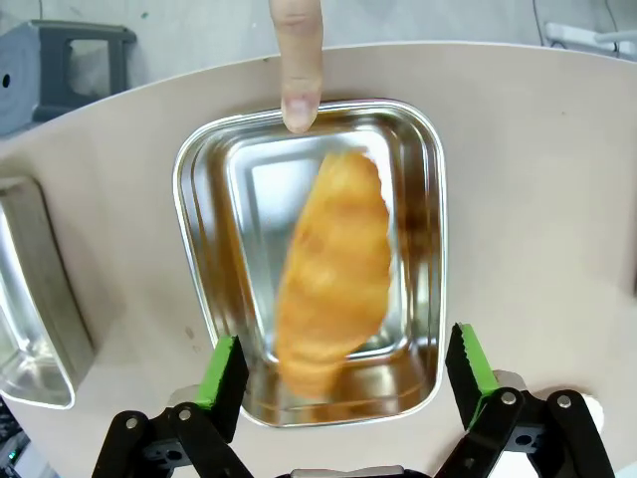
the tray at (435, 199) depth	17cm.
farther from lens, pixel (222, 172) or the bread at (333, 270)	Pixel (222, 172).
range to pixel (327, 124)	20cm.
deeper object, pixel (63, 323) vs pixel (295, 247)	Pixel (63, 323).
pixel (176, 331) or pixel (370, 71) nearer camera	Pixel (370, 71).
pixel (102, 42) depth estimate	79cm.
